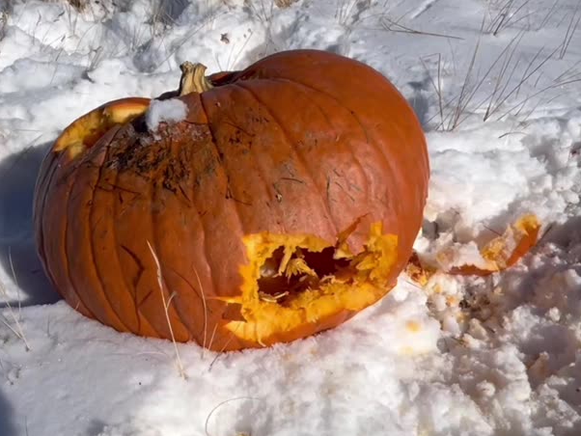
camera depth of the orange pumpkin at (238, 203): 602mm.
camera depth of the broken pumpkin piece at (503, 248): 738mm.
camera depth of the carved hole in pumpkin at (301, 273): 666mm.
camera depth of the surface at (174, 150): 621mm.
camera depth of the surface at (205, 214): 604mm.
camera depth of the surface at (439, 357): 669mm.
